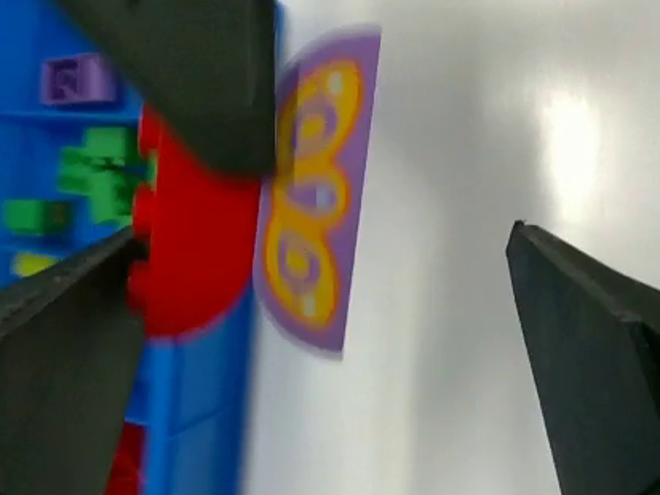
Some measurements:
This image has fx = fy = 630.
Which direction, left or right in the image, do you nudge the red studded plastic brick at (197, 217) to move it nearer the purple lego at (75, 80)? left
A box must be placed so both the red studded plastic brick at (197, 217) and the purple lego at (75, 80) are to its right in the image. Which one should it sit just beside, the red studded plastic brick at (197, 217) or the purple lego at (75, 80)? the purple lego
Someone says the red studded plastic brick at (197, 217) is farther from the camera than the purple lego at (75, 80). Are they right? no
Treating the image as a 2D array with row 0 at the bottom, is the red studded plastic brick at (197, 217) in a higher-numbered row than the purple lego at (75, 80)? no
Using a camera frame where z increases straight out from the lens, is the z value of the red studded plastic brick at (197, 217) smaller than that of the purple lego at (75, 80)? yes
